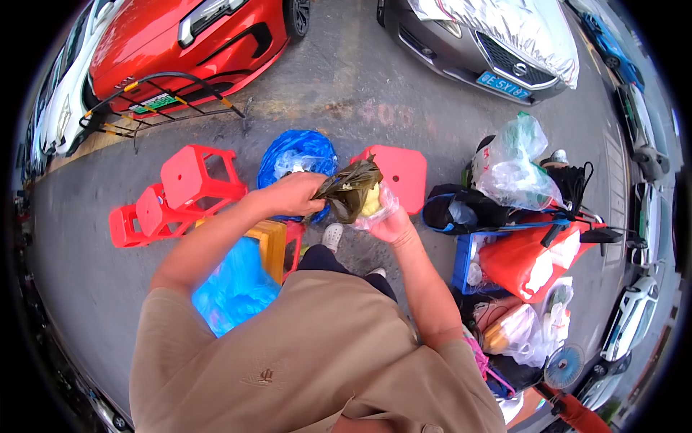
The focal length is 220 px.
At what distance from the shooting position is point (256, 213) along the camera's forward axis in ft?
1.189

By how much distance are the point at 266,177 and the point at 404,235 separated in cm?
108.4

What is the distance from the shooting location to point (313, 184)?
15.86 inches

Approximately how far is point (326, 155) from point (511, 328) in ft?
4.633

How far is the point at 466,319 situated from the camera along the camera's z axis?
0.919 meters

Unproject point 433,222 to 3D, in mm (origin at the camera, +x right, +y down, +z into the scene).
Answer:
(408, -1, 1032)

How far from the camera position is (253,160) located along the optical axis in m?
1.418

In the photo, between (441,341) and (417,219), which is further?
(417,219)

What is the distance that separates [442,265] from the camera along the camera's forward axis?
1529 millimetres

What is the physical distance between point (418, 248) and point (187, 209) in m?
1.307

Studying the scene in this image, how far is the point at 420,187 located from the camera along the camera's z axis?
1.004 meters

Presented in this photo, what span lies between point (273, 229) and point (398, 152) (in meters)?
0.642

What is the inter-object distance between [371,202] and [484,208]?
85.3 centimetres

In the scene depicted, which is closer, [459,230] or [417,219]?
[459,230]

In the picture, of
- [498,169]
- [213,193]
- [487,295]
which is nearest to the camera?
[498,169]

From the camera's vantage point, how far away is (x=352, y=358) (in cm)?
26.1

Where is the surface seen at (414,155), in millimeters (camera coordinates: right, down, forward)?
(303, -315, 983)

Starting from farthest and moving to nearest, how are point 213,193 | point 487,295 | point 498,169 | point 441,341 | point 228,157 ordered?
point 228,157 > point 213,193 > point 487,295 > point 498,169 > point 441,341

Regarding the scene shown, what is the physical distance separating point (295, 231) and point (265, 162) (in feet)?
1.532

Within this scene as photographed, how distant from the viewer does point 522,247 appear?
0.777m

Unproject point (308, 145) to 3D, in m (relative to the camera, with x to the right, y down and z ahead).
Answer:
(-0.255, -0.473, 1.301)

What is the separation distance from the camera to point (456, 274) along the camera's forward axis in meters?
1.213
